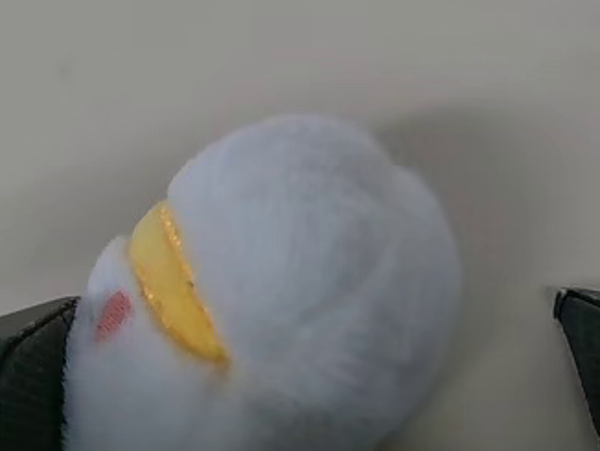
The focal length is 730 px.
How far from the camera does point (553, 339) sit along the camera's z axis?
10.0 centimetres

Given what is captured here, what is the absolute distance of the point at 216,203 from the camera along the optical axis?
0.082 m

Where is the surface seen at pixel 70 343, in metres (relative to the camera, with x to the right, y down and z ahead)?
(-0.028, 0.014, 0.086)

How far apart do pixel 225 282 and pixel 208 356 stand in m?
0.010

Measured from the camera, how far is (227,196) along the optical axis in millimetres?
82

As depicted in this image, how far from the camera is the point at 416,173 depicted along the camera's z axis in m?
0.110

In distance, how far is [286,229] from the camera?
0.077 meters

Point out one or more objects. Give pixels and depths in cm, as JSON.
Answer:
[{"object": "small white plush charm", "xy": [271, 328], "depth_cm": 8.0}]

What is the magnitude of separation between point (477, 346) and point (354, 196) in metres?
0.036

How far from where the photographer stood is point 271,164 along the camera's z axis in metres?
0.082

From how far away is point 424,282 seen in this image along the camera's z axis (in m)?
0.089

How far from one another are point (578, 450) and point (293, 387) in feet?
0.128

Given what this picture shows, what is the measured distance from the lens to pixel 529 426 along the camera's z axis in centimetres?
9.6

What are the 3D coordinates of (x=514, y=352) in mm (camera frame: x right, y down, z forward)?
(29, 17, 101)

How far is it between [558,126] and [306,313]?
0.056 m
